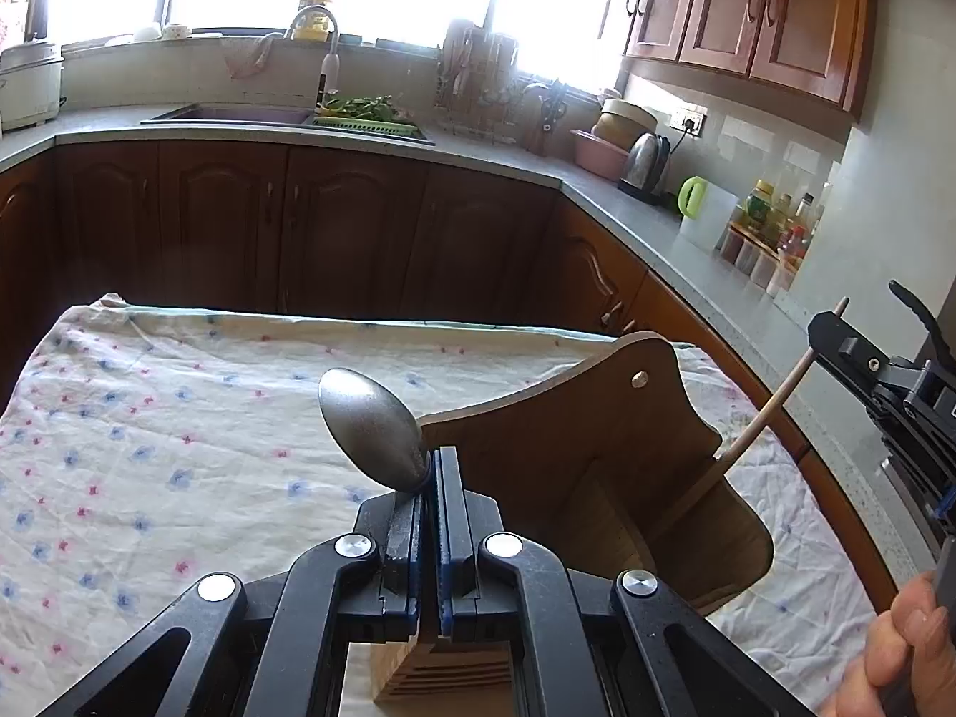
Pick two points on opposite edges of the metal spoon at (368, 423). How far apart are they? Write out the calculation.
Physical size ≈ 3.4 cm
Endpoints: (322, 377), (426, 480)
Size in pixels = sqrt((426 - 322)^2 + (480 - 377)^2) = 146 px
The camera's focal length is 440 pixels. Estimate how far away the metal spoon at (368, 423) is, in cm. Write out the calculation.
Distance from the camera = focal length * physical size / size in pixels = 440 * 3.4 / 146 = 10.2 cm
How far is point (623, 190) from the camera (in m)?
1.231
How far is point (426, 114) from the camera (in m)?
1.369
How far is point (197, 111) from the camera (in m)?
1.154
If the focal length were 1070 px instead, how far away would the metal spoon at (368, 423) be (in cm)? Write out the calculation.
Distance from the camera = focal length * physical size / size in pixels = 1070 * 3.4 / 146 = 24.9 cm
